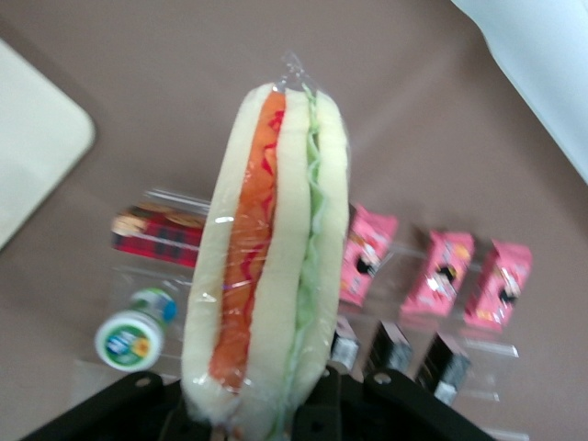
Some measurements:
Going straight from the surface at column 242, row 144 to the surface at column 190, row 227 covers 29 cm.
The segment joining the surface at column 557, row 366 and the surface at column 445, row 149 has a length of 42 cm.
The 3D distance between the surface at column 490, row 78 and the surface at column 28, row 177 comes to 63 cm.
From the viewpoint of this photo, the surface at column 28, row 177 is 45 cm away.
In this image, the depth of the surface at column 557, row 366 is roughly 58 cm.
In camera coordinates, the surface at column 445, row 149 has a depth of 50 cm.
